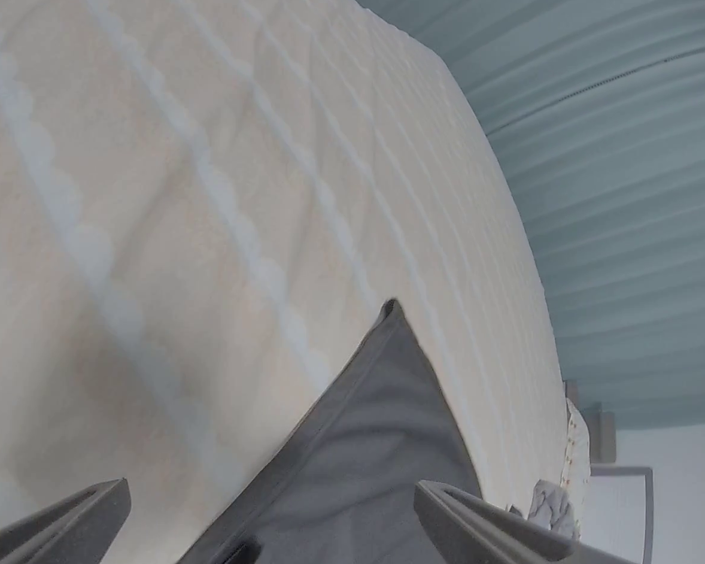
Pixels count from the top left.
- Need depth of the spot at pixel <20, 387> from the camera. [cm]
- 6.2 centimetres.
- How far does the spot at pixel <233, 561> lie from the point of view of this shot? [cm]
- 9.9 centimetres.
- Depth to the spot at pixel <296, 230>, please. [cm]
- 19.2 centimetres.
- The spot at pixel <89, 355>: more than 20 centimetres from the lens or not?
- No.
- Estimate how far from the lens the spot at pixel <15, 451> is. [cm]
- 5.4 centimetres.
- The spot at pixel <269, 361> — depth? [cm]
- 15.2 centimetres.
